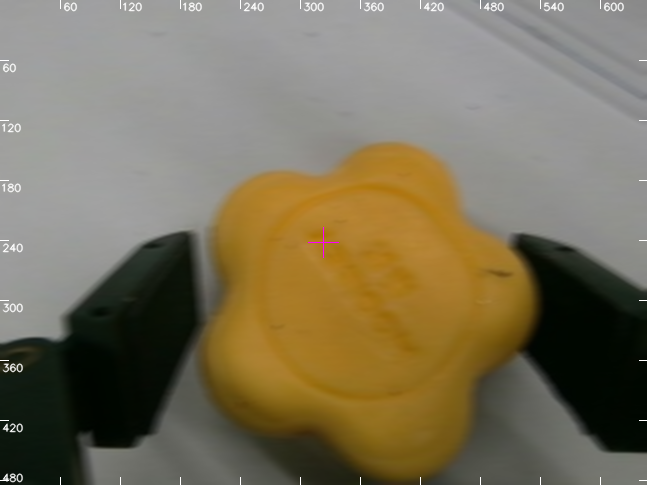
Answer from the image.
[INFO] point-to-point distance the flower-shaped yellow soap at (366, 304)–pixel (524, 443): 0.06m.
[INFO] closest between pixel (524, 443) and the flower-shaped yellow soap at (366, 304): The flower-shaped yellow soap at (366, 304).
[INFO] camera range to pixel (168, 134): 0.13m.
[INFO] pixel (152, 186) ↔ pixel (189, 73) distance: 0.04m.
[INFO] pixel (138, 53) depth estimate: 0.13m.
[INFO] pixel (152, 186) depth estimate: 0.12m.
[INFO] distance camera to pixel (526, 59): 0.13m.
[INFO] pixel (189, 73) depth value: 0.13m.
